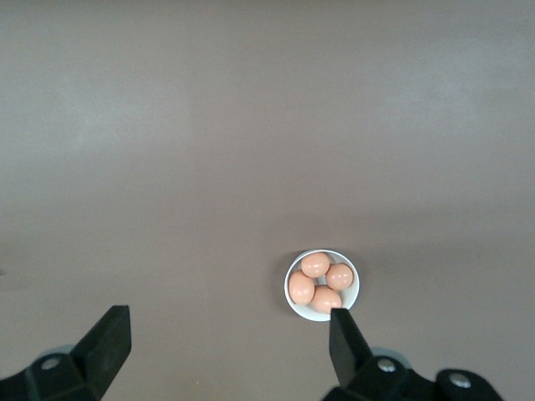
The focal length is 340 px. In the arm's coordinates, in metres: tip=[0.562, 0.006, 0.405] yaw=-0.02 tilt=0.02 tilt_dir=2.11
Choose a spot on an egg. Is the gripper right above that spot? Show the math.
Egg: at (301, 286)
Spot straight below the gripper: (249, 203)
Error right in the picture ~ 0.081 m
Error up in the picture ~ -0.126 m
Picture right, in the arm's axes = (cos(yaw), sin(yaw)) = (cos(-0.02), sin(-0.02)) = (1.000, -0.020)
Picture up, in the arm's axes = (-sin(yaw), cos(yaw)) = (0.020, 1.000)
Move = error right * picture right + error up * picture up = 0.081 * (1.000, -0.020) + (-0.126) * (0.020, 1.000) = (0.078, -0.128) m
New position = tip + move = (0.562, 0.006) + (0.078, -0.128) = (0.640, -0.122) m
Distance to move = sqrt(0.078**2 + (-0.128)**2) = 0.150 m
Lined up (within 0.02 m)? 0.150 >= 0.02, so no
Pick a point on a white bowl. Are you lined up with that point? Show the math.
White bowl: at (348, 295)
Spot straight below the gripper: (249, 203)
Error right in the picture ~ 0.157 m
Error up in the picture ~ -0.145 m
Picture right, in the arm's axes = (cos(yaw), sin(yaw)) = (cos(-0.02), sin(-0.02)) = (1.000, -0.020)
Picture up, in the arm's axes = (-sin(yaw), cos(yaw)) = (0.020, 1.000)
Move = error right * picture right + error up * picture up = 0.157 * (1.000, -0.020) + (-0.145) * (0.020, 1.000) = (0.154, -0.148) m
New position = tip + move = (0.562, 0.006) + (0.154, -0.148) = (0.716, -0.142) m
Distance to move = sqrt(0.154**2 + (-0.148)**2) = 0.214 m
Lined up (within 0.02 m)? 0.214 >= 0.02, so no
